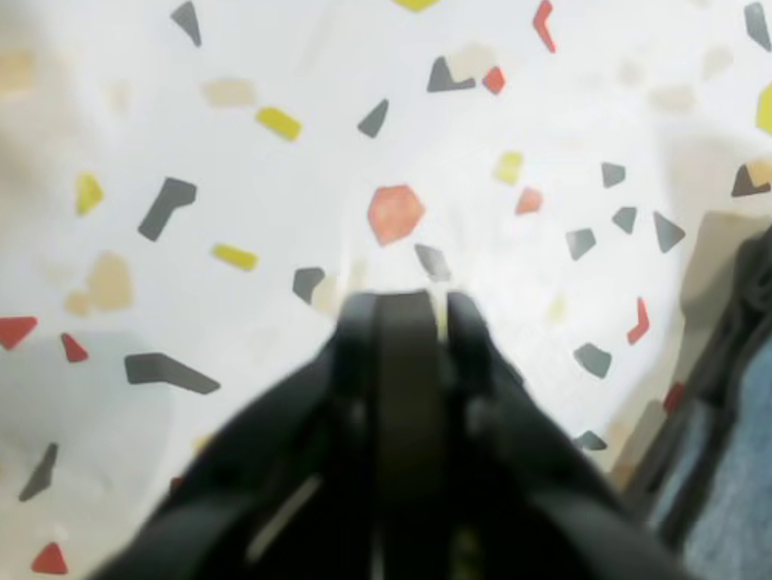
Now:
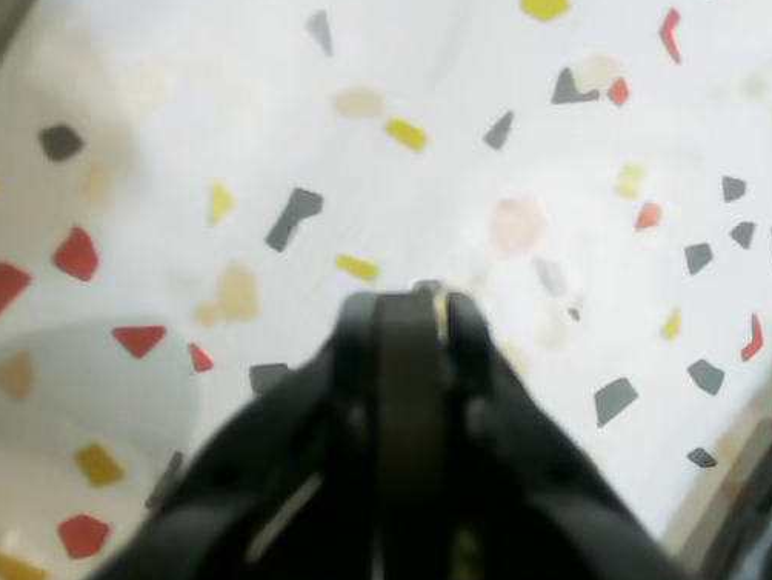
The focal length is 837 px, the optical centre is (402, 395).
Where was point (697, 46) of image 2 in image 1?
[571, 36]
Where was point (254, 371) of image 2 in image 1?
[129, 361]
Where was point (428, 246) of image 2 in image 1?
[306, 234]
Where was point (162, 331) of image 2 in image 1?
[33, 322]
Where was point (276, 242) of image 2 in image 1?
[149, 231]
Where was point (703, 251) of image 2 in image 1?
[586, 236]
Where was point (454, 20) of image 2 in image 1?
[324, 10]
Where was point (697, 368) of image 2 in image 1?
[583, 351]
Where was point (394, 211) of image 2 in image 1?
[269, 199]
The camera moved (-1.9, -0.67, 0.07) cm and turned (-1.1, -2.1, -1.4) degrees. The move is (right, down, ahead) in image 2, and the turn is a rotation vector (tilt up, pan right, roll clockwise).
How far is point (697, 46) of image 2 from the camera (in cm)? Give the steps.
In image 1: (571, 36)
Lens distortion: small
With the camera's turn undone = (571, 36) rotated by (1.1, 2.1, 1.4) degrees = (614, 18)
Shift in x = 614 − 697 = -83 px
Pixels from centre = 614 − 402 = 212 px
Depth = (focal length × move right − pixels from centre × move ahead) / shift = (837 × (-1.9) − 212 × 0.07) / (-83) = (-1590.3 − 14.84) / (-83) = -1605.14 / (-83) = 19.3 cm
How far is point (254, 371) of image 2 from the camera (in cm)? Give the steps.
In image 1: (129, 361)
Lens distortion: small
With the camera's turn undone = (129, 361) rotated by (1.1, 2.1, 1.4) degrees = (163, 339)
Shift in x = 163 − 254 = -91 px
Pixels from centre = 163 − 402 = -239 px
Depth = (focal length × move right − pixels from centre × move ahead) / shift = (837 × (-1.9) − (-239) × 0.07) / (-91) = (-1590.3 − (-16.73)) / (-91) = -1573.57 / (-91) = 17.3 cm
